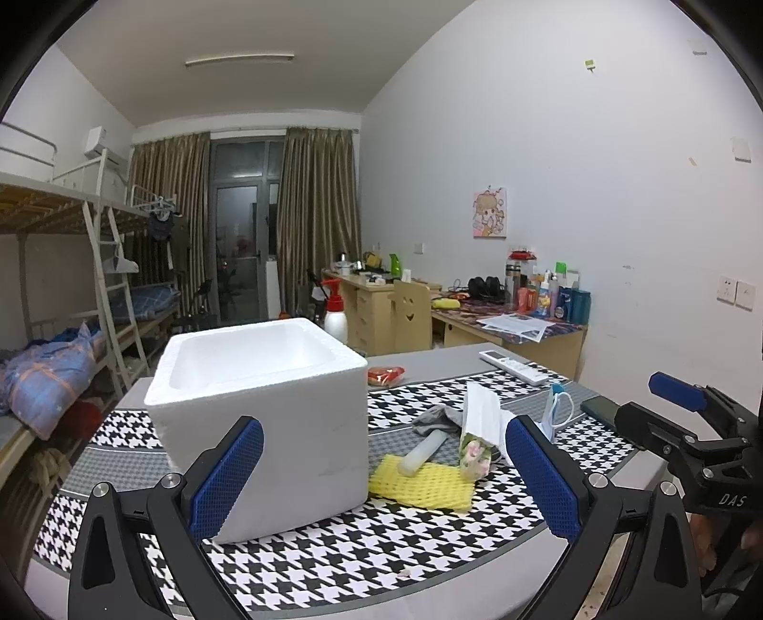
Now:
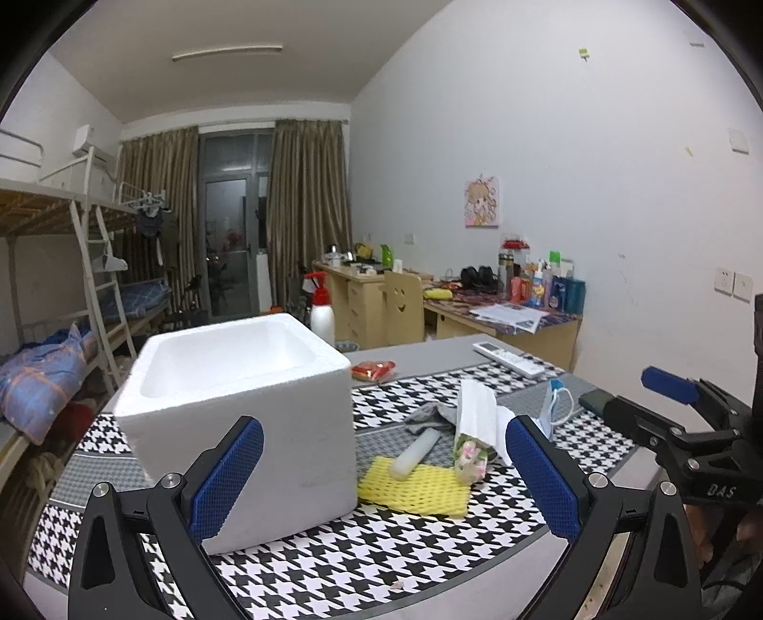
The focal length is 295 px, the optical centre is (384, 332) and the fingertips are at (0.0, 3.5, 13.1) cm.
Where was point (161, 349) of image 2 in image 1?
[185, 346]
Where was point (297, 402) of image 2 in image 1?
[318, 396]
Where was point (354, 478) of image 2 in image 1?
[366, 472]
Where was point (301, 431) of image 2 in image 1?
[319, 424]
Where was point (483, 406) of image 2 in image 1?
[487, 409]
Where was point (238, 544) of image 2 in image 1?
[251, 534]
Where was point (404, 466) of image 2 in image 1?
[412, 463]
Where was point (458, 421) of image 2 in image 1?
[464, 423]
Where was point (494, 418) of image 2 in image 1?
[498, 421]
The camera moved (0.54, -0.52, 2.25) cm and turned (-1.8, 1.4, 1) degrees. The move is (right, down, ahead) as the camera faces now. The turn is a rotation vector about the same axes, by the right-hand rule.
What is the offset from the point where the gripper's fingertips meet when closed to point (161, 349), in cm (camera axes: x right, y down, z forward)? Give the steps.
In image 1: (185, 346)
Lens distortion: too large to triangulate
Estimated depth ≈ 25.1 cm
Right of the camera ≈ -24.0 cm
Down from the camera ≈ 1.8 cm
From the fingertips = (right, down, depth) − fingertips = (-24.0, 1.8, 25.1) − (0.0, 3.5, 13.1) = (-24.0, -1.7, 12.0) cm
If I closed now, would that point be between the fingertips? no
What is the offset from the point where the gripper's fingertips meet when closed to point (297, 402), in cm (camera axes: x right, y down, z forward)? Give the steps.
In image 1: (318, 396)
Lens distortion: too large to triangulate
Estimated depth ≈ 18.4 cm
Right of the camera ≈ -5.7 cm
Down from the camera ≈ 4.6 cm
From the fingertips = (right, down, depth) − fingertips = (-5.7, 4.6, 18.4) − (0.0, 3.5, 13.1) = (-5.7, 1.1, 5.3) cm
If I closed now, would that point be between the fingertips? no
